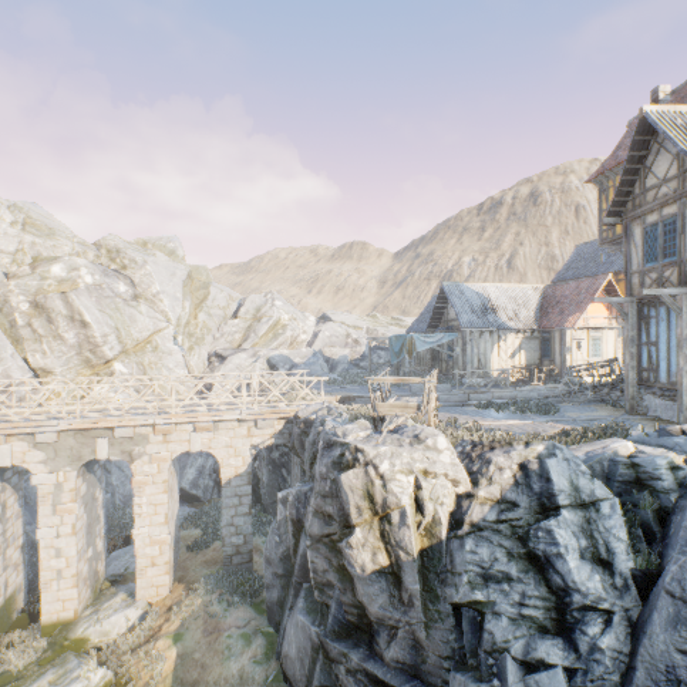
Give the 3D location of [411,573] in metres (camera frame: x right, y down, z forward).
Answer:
(1.38, 4.65, 9.04)

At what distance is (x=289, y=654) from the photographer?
11.9 meters

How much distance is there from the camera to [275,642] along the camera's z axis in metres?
13.9

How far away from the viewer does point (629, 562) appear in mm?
7855

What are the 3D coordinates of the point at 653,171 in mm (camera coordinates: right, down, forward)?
(10299, -5678, 14875)

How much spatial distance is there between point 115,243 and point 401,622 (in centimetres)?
3693

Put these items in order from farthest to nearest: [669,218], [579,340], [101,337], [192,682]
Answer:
1. [101,337]
2. [579,340]
3. [669,218]
4. [192,682]

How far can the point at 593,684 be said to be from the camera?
697 cm

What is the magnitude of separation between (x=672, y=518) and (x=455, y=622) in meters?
4.39

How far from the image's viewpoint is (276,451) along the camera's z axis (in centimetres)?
2118

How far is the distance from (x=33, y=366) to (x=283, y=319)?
18296 mm

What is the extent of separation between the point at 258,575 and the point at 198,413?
21.5 ft

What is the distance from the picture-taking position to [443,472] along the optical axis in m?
9.52

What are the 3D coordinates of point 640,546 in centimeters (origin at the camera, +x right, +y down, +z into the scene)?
(554, 380, 824)

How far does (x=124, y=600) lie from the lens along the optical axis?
1686 cm

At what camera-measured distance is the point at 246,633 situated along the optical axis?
46.6 ft

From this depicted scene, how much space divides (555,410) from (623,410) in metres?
2.61

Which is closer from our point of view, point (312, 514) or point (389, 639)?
point (389, 639)

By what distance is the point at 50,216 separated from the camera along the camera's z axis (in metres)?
37.3

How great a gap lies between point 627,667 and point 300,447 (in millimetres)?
11243

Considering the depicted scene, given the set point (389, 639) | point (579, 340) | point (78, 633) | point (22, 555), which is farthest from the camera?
point (579, 340)

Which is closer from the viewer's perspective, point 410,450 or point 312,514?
point 410,450

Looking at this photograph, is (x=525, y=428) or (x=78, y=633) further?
(x=78, y=633)
